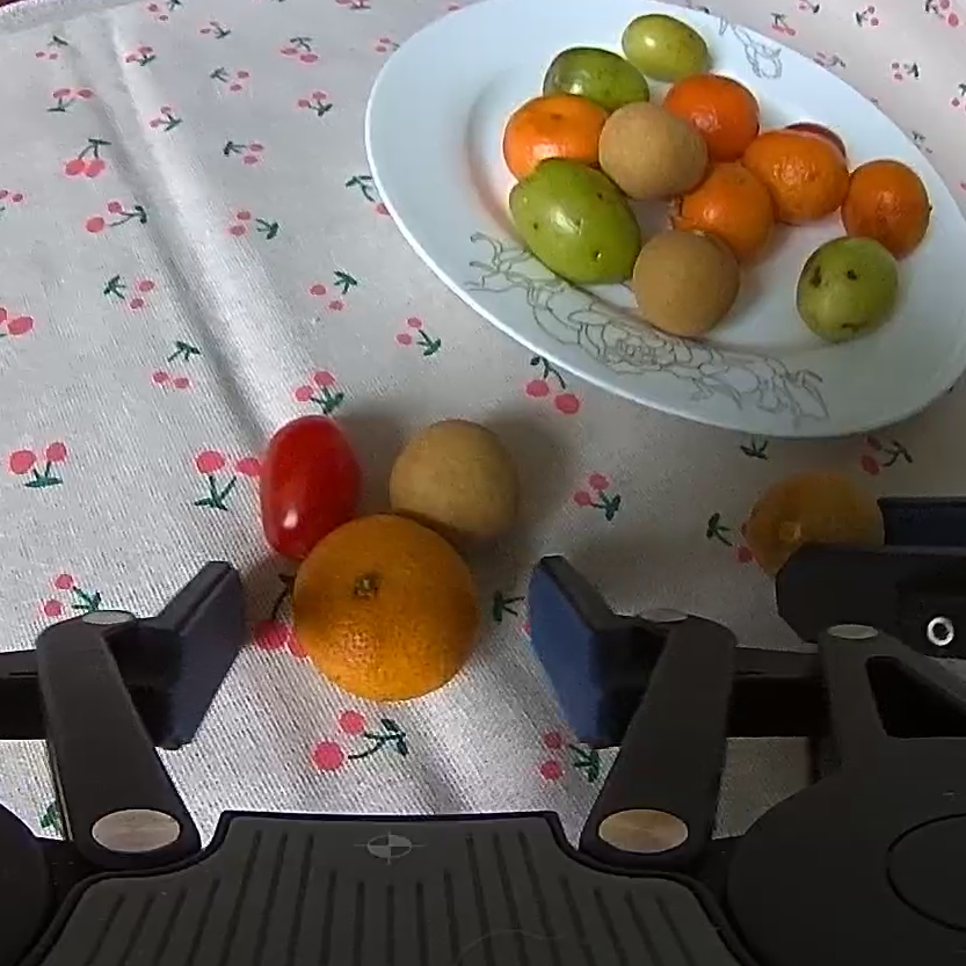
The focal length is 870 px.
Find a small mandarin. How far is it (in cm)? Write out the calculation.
Pixel: (384, 603)
Edges: (318, 542), (456, 675)
Span in the image = √((456 − 318)² + (675 − 542)²) = 192 px
Actual span ≈ 3.4 cm
Depth = focal length × actual span ÷ span in the image = 870 × 3.4 ÷ 192 = 15.4 cm
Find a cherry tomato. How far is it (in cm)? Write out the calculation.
Pixel: (309, 484)
Edges: (260, 488), (361, 488)
Span in the image = 361 − 260 = 101 px
Actual span ≈ 2.0 cm
Depth = focal length × actual span ÷ span in the image = 870 × 2.0 ÷ 101 = 17.2 cm
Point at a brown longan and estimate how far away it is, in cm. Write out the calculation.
Pixel: (454, 480)
Edges: (400, 452), (518, 504)
Span in the image = √((518 − 400)² + (504 − 452)²) = 129 px
Actual span ≈ 2.6 cm
Depth = focal length × actual span ÷ span in the image = 870 × 2.6 ÷ 129 = 17.5 cm
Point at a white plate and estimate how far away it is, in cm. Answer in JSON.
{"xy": [425, 125], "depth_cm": 25.2}
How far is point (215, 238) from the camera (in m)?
0.230
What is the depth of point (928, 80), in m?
0.327
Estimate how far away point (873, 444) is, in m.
0.207
